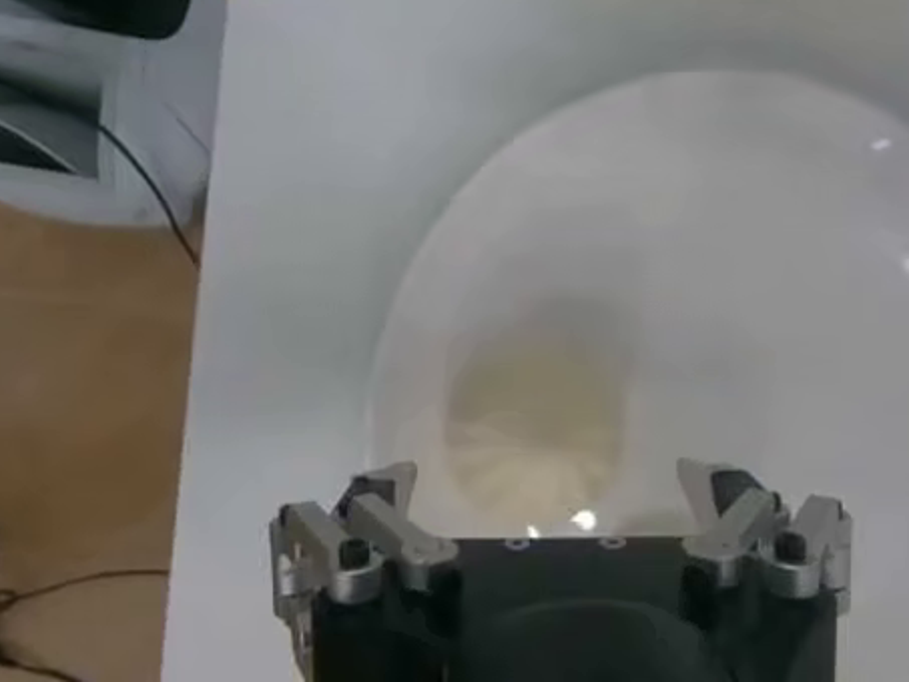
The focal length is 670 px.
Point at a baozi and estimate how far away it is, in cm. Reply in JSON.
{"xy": [534, 414], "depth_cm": 29.0}
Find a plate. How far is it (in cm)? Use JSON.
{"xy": [775, 305], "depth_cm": 30.6}
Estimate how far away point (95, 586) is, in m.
1.051
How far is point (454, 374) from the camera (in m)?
0.290
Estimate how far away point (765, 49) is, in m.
0.305
